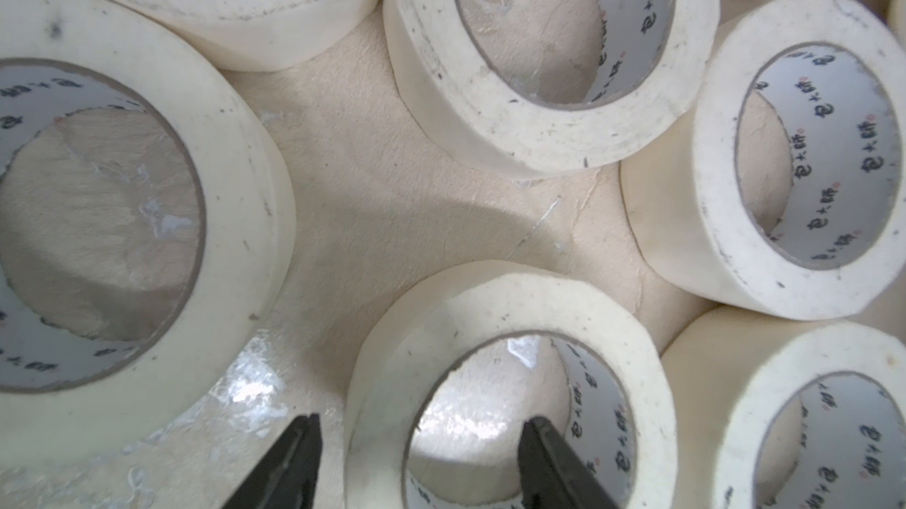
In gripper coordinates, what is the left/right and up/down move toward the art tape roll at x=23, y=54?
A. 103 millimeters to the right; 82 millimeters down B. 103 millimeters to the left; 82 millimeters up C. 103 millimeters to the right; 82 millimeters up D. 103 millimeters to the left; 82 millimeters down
B. 103 millimeters to the left; 82 millimeters up
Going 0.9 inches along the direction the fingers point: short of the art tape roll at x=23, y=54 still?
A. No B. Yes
B. Yes
